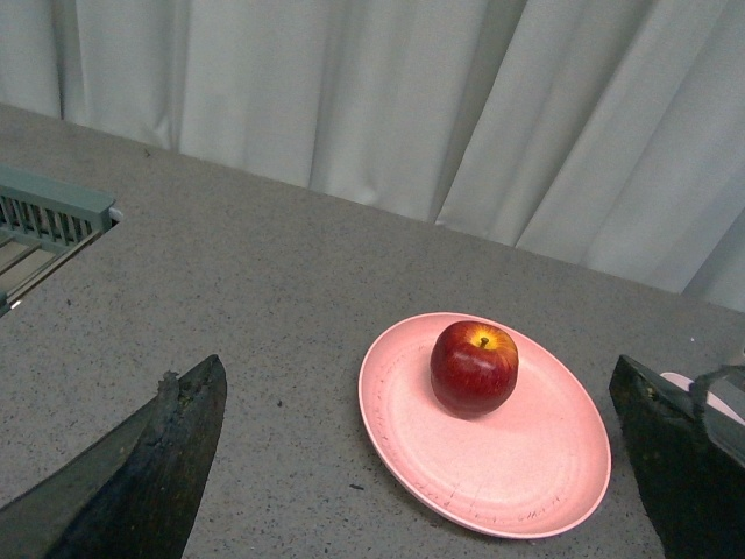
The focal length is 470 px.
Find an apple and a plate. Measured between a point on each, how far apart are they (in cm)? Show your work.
Apple: pixel (474, 367), depth ≈ 37.6 cm
Plate: pixel (524, 467), depth ≈ 39.0 cm
Offset in the image plane ≈ 9.9 cm
Depth offset = 39.0 - 37.6 = 1.4 cm
Distance = √(offset in the image plane² + depth offset²) = √(9.9² + 1.4²) = 10.0 cm
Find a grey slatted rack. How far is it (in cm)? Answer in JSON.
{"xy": [47, 227], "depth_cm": 58.5}
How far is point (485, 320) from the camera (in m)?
0.49
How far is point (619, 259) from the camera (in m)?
0.69
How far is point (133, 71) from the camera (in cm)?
64.7
